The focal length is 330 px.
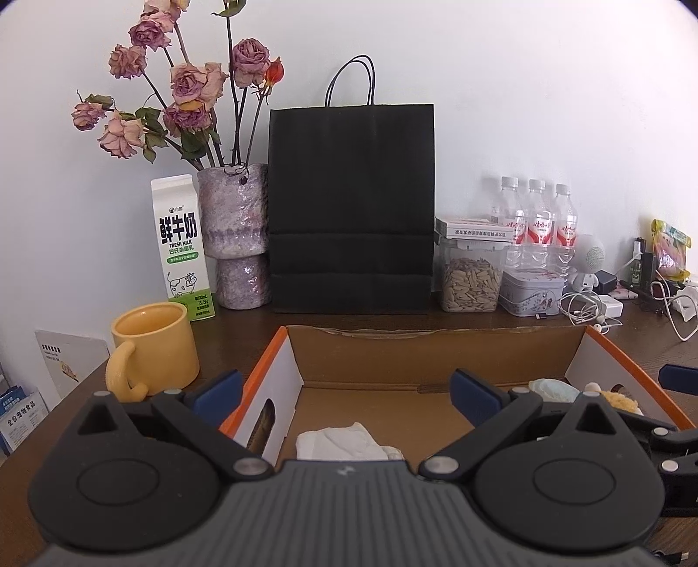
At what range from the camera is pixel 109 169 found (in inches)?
22.17

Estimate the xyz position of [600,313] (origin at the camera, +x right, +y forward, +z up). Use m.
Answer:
(0.442, 0.444, -0.039)

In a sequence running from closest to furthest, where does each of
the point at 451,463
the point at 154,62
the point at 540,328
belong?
the point at 451,463
the point at 540,328
the point at 154,62

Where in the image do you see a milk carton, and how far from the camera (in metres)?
(181, 249), 0.445 metres

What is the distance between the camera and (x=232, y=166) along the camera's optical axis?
17.64 inches

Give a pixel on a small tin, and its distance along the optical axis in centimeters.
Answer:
(530, 292), 46.9 centimeters

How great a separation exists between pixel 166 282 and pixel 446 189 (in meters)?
0.50

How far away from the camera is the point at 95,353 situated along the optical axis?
2.388 feet

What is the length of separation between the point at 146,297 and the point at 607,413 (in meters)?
0.80

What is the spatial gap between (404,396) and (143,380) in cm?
27.2

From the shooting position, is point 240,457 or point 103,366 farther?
point 103,366

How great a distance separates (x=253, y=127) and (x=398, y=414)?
0.50 meters

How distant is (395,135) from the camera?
434mm

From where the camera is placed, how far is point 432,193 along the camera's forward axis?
17.65 inches

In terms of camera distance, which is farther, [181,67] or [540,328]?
[181,67]

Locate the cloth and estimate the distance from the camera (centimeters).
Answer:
(345, 441), 24.0 centimeters

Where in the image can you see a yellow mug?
(153,349)

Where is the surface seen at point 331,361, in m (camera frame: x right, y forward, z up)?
(-0.015, 0.316, -0.069)

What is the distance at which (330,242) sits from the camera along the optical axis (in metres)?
0.49

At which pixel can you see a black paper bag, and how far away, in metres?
[351, 209], 0.473 metres

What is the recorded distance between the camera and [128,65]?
0.32 m

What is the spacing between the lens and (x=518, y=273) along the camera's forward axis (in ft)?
1.64
